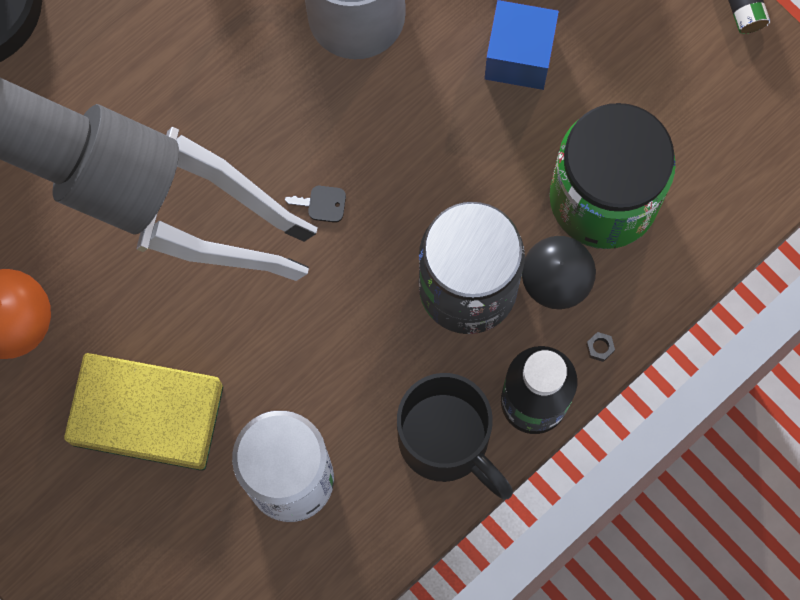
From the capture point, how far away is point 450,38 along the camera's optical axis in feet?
4.638

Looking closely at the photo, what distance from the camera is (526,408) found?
49.40 inches

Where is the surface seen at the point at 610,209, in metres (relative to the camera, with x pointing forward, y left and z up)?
(1.273, -0.154, 0.066)

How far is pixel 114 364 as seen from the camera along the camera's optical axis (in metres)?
1.324

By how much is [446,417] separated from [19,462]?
330 mm

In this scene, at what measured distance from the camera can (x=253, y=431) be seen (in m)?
1.217

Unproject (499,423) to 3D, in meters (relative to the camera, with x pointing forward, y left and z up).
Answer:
(1.340, -0.077, -0.095)

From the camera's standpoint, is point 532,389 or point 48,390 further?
point 48,390

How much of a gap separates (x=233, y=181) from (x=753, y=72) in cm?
44.5

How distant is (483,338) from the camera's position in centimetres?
135.6

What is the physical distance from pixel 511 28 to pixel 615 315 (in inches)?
9.40

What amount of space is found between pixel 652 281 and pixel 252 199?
328 millimetres

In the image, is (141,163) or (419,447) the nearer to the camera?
(141,163)

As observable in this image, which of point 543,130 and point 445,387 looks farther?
point 543,130

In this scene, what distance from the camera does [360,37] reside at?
1.365 meters

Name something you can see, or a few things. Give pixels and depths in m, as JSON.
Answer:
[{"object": "jar", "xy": [470, 267], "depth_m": 1.247}]

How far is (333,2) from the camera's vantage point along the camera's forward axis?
51.36 inches

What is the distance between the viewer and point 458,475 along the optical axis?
1.309 m
